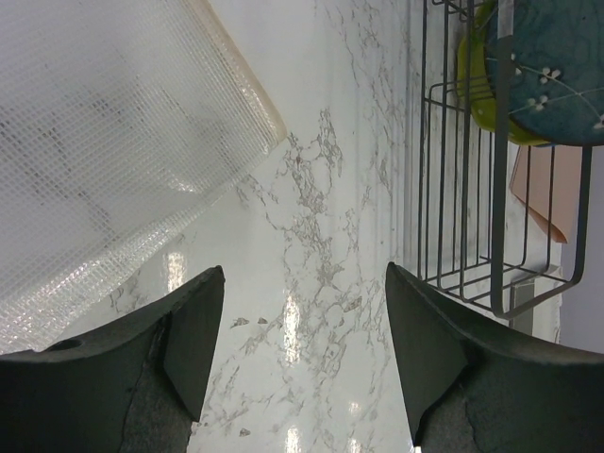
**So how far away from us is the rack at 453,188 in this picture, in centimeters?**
Somewhere near 46.9 centimeters.

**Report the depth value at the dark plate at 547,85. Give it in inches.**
I'd say 14.7 inches.

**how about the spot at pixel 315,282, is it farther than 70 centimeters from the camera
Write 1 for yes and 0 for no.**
0

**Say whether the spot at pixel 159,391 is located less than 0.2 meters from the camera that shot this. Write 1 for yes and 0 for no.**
1

